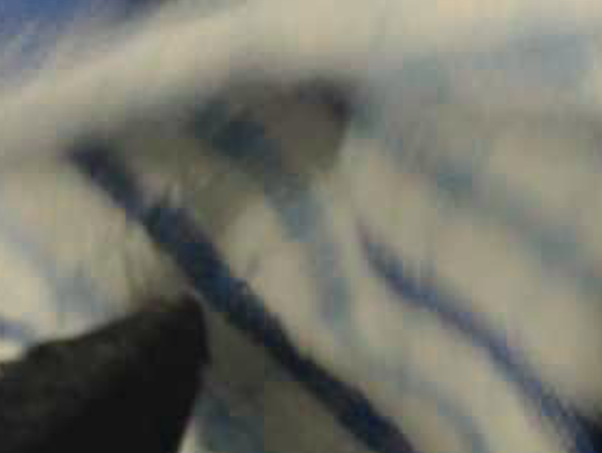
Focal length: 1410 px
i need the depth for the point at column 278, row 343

Its depth is about 162 mm.

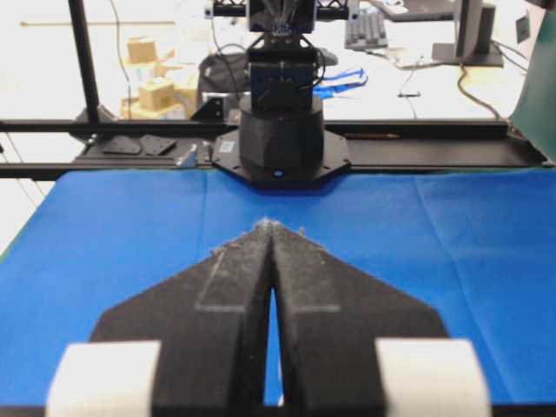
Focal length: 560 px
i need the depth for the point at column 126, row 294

Its depth is about 577 mm.

